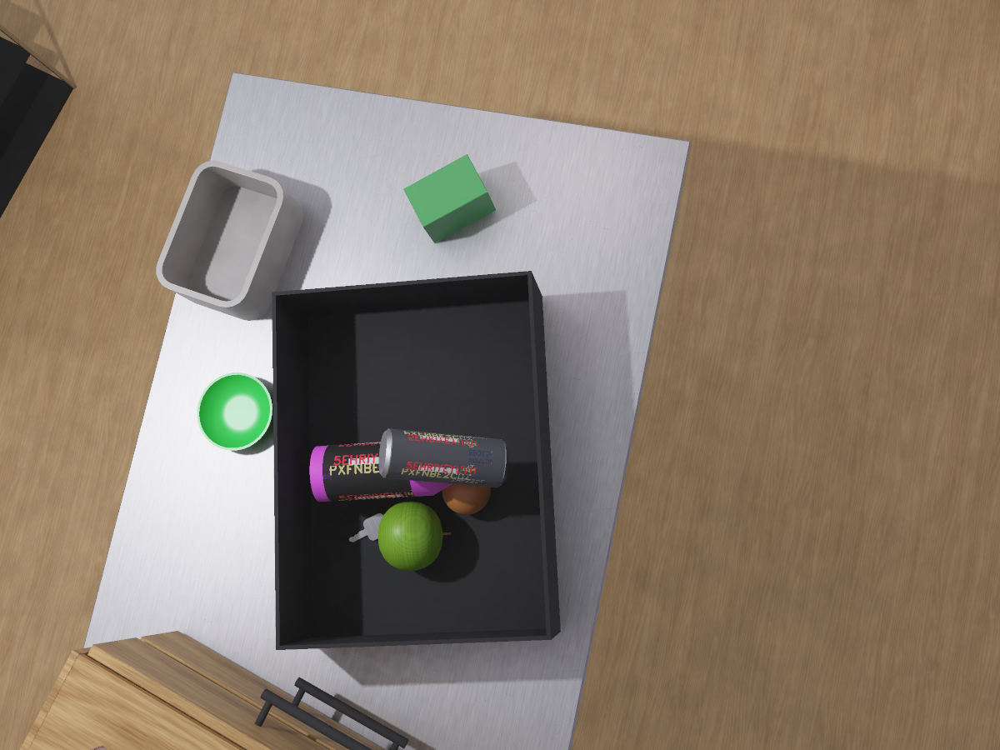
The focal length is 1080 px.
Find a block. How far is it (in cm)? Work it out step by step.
Pixel: (450, 199)
Edges: (417, 216), (482, 181)
Apparent size = √((482 - 417)² + (216 - 181)²) = 74 px
Actual size ≈ 8.7 cm
Distance = focal length · actual size / apparent size = 1080 · 8.7 / 74 = 127.0 cm
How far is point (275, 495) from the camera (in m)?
1.204
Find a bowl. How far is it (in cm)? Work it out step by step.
Pixel: (234, 411)
Edges: (234, 372), (234, 450)
Apparent size = 450 - 372 = 78 px
Actual size ≈ 9.6 cm
Distance = focal length · actual size / apparent size = 1080 · 9.6 / 78 = 132.9 cm
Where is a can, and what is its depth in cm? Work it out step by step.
Pixel: (442, 458)
Edges: (379, 452), (507, 464)
Apparent size = √((507 - 379)² + (464 - 452)²) = 129 px
Actual size ≈ 13.8 cm
Distance = focal length · actual size / apparent size = 1080 · 13.8 / 129 = 115.5 cm
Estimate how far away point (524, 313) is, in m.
1.318
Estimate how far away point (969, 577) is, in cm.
202.4
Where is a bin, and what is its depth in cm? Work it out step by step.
Pixel: (230, 240)
Edges: (205, 306), (256, 173)
Apparent size = √((256 - 205)² + (306 - 173)²) = 142 px
Actual size ≈ 17.5 cm
Distance = focal length · actual size / apparent size = 1080 · 17.5 / 142 = 133.1 cm
